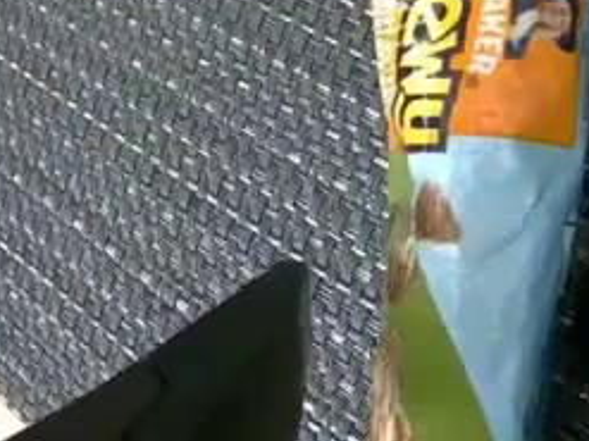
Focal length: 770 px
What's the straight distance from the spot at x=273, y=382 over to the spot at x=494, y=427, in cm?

3.1 centimeters

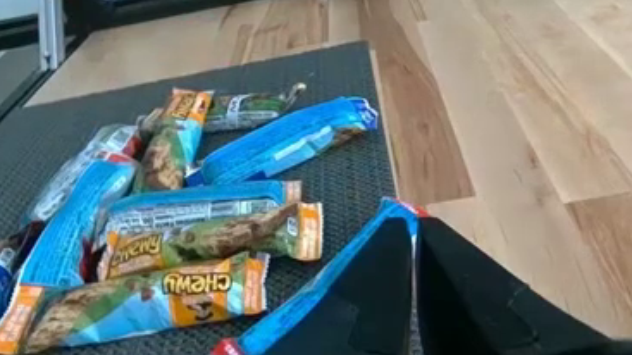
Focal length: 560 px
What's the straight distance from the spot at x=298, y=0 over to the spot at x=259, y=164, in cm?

36.0 centimeters

